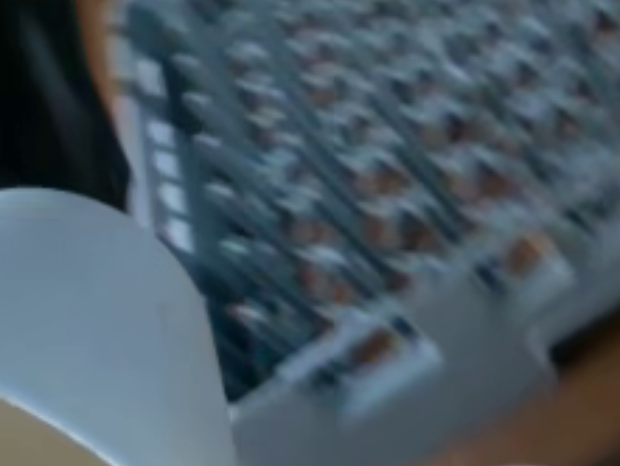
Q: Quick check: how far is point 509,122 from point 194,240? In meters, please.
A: Roughly 0.210 m.
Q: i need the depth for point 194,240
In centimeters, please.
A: Looks like 59.4 cm.
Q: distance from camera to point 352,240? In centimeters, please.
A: The depth is 57.3 cm.
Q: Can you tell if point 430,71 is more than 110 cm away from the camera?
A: No
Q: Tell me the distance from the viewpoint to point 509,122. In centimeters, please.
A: Its depth is about 55.2 cm.
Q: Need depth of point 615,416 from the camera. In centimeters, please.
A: Its depth is about 42.9 cm.
